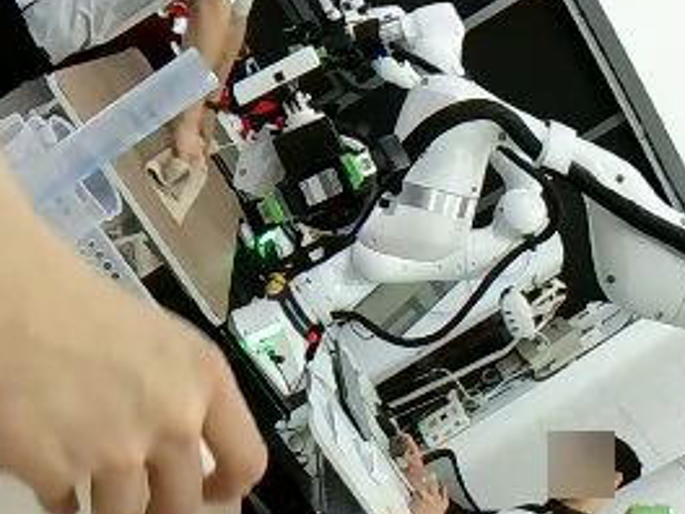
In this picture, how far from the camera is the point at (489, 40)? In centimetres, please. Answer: 462.9 centimetres.
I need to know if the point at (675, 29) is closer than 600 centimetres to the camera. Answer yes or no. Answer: Yes.
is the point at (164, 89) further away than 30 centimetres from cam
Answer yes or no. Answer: Yes.
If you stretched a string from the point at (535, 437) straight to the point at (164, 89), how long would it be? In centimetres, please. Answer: 439.5 centimetres.
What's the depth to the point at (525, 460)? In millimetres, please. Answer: 4589 millimetres.
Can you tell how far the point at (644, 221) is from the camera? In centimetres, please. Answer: 85.8 centimetres.
